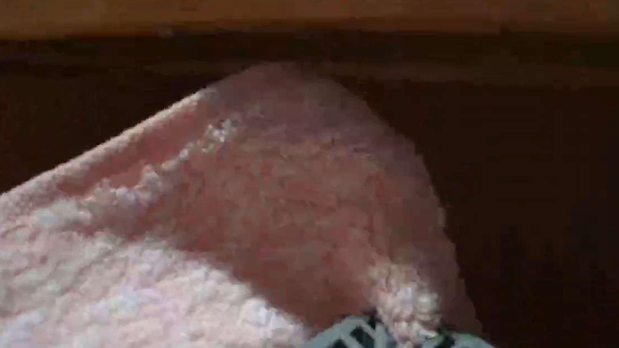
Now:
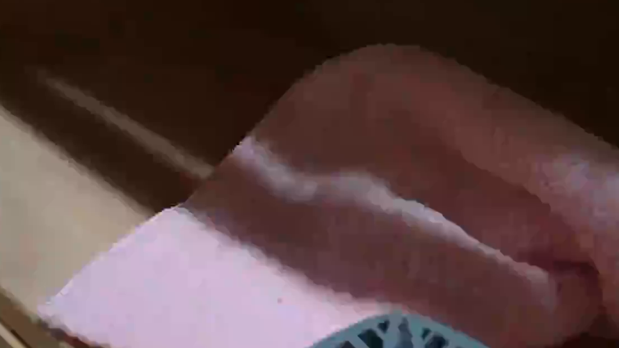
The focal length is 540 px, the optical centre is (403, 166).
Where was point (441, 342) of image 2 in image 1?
on the gripper
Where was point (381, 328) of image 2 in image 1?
on the gripper
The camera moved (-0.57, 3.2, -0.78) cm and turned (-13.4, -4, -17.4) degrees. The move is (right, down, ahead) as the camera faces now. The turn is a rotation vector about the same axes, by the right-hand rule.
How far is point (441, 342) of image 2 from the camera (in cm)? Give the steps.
In image 1: it moves with the camera, so can't triangulate
Depth ≈ 10.8 cm
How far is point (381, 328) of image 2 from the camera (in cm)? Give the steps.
In image 1: it moves with the camera, so can't triangulate
Depth ≈ 11.2 cm
